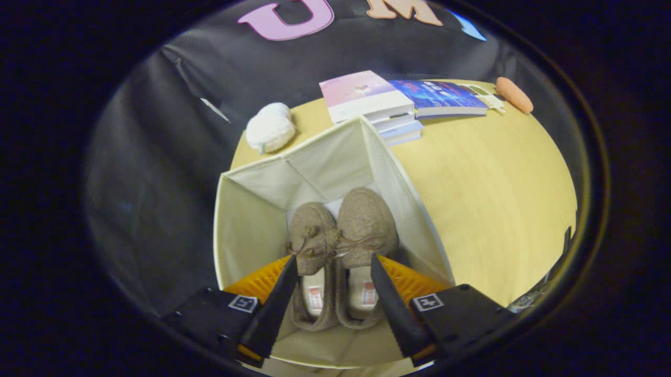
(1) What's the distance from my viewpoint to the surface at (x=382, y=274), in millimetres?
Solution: 104
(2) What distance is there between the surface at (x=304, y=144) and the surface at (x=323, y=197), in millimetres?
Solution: 126
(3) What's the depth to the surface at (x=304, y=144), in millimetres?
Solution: 168
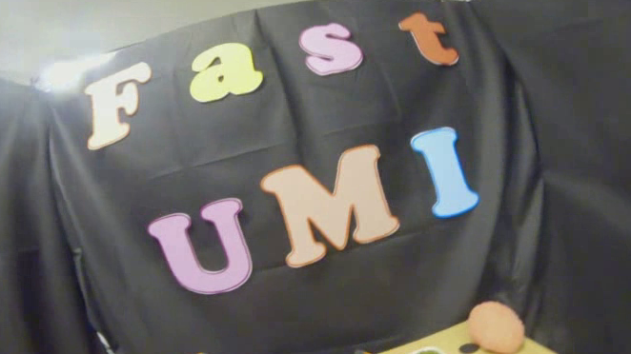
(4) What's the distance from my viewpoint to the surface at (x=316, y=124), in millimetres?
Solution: 969
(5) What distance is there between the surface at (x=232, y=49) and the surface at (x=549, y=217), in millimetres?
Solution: 1340
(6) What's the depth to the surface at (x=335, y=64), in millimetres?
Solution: 1026
